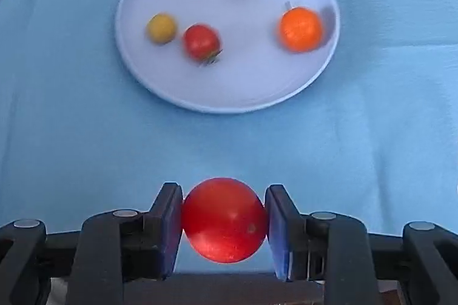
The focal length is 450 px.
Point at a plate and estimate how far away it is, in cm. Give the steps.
Position in the image: (254, 73)
Opposite edges: (115, 24), (339, 24)
Span in the image = 339 - 115 = 224 px
Actual span: about 19.7 cm
Distance from the camera = focal length * actual span / span in the image = 450 * 19.7 / 224 = 39.6 cm
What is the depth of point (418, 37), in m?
0.403
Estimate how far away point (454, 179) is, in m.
0.335
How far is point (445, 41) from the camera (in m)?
0.399
